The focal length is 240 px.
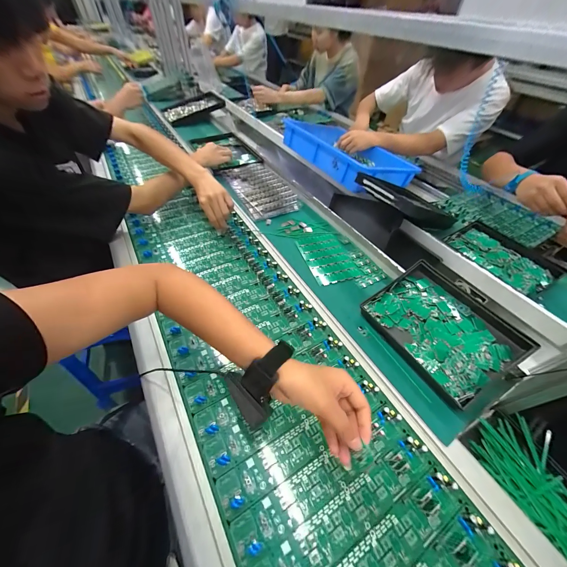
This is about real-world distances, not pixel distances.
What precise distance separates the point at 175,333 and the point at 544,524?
0.68m

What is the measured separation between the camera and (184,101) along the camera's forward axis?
1520mm

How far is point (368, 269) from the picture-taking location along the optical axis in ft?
1.96

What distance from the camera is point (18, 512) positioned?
17.3 centimetres

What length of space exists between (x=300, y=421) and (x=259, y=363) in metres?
0.17

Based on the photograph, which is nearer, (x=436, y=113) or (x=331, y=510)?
(x=331, y=510)

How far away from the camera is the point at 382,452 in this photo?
0.36 metres

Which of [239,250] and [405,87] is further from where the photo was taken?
[405,87]

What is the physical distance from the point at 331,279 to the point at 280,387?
34.7 centimetres

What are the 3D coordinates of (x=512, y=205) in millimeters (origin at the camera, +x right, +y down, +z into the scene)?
(795, -269, 850)

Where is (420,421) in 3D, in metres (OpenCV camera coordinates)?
(0.220, 0.221, 0.393)

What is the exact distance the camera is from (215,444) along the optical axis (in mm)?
361

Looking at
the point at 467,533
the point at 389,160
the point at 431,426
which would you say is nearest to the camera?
the point at 467,533

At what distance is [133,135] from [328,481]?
0.87 meters

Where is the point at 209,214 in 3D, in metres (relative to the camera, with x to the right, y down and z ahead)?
(-0.183, -0.173, 0.609)

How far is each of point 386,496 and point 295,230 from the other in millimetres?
576

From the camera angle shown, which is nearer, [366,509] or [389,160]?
[366,509]

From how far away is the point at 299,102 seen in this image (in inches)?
58.12

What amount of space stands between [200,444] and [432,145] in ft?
3.97

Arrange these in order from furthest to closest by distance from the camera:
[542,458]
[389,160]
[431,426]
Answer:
1. [389,160]
2. [542,458]
3. [431,426]

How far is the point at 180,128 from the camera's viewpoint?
1.34m

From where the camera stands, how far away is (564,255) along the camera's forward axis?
33.99 inches

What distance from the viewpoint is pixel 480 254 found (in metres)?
0.62
